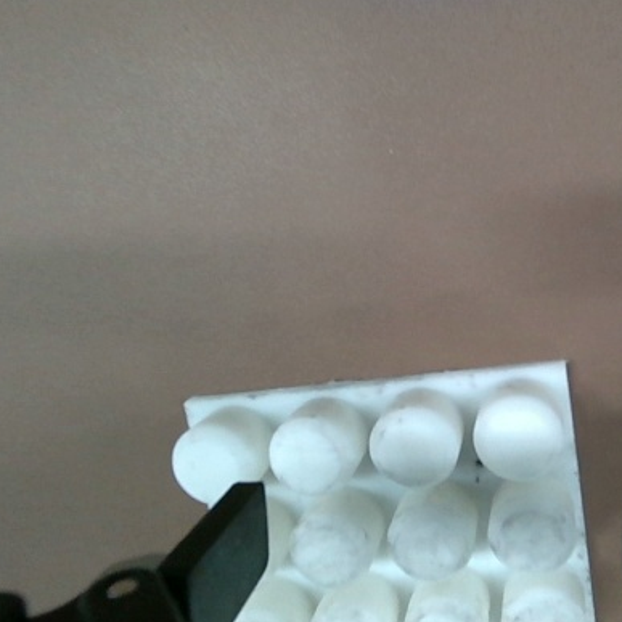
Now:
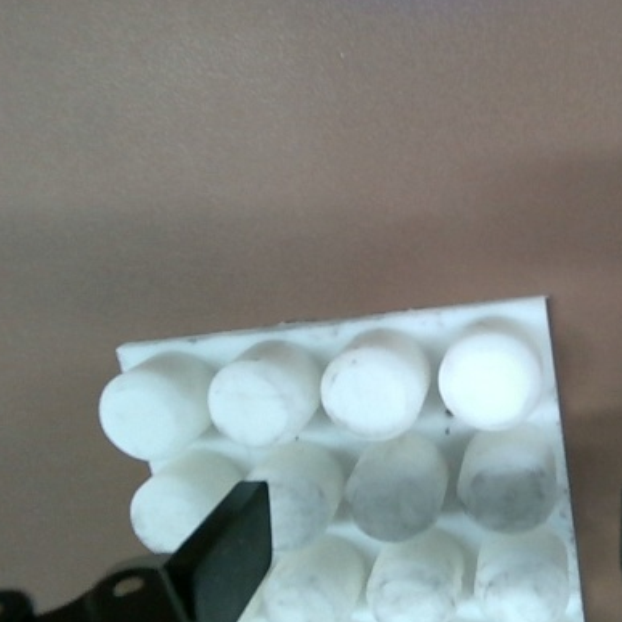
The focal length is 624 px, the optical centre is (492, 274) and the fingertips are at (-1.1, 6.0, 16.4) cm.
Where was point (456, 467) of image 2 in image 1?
[485, 512]
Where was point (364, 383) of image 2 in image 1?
[408, 439]
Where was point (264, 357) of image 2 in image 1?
[319, 414]
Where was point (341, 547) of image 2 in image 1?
[382, 584]
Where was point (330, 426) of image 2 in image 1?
[375, 475]
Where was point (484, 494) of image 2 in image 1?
[511, 537]
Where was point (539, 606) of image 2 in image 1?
out of view
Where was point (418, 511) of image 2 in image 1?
[453, 553]
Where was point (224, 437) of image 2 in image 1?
[282, 485]
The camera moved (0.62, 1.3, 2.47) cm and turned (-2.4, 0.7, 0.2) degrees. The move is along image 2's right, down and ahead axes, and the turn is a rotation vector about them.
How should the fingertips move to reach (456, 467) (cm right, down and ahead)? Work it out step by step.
In image 1: (485, 512)
Lens distortion: small
With the camera's turn undone = (485, 512) rotated by (2.4, -0.7, -0.2) degrees = (478, 483)
Disparity in x = 478 - 456 = 22 px
Pixels from centre = 478 - 492 = -14 px
Depth = (focal length · move right - pixels from centre · move ahead) / disparity = (624 · 0.62 - (-14) · 2.47) / 22 = (386.88 - (-34.58)) / 22 = 421.46 / 22 = 19.2 cm
Right of the camera = (x - centre x) · depth / focal length = (456 - 492) · 19.2 / 624 = -1.1 cm
Down from the camera = (y - centre y) · depth / focal length = (467 - 274) · 19.2 / 624 = 5.9 cm
Offset = (right, down, depth) - fingertips = (-1.1, 5.9, 19.2) - (-1.1, 6.0, 16.4) = (0.0, -0.1, 2.8) cm
Between the fingers? no
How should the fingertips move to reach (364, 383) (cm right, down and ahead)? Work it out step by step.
In image 1: (408, 439)
Lens distortion: small
With the camera's turn undone = (408, 439) rotated by (2.4, -0.7, -0.2) degrees = (402, 412)
Disparity in x = 402 - 364 = 38 px
Pixels from centre = 402 - 492 = -90 px
Depth = (focal length · move right - pixels from centre · move ahead) / disparity = (624 · 0.62 - (-90) · 2.47) / 38 = (386.88 - (-222.3)) / 38 = 609.18 / 38 = 16.0 cm
Right of the camera = (x - centre x) · depth / focal length = (364 - 492) · 16.0 / 624 = -3.3 cm
Down from the camera = (y - centre y) · depth / focal length = (383 - 274) · 16.0 / 624 = 2.8 cm
Offset = (right, down, depth) - fingertips = (-3.3, 2.8, 16.0) - (-1.1, 6.0, 16.4) = (-2.2, -3.2, -0.4) cm
Between the fingers? no
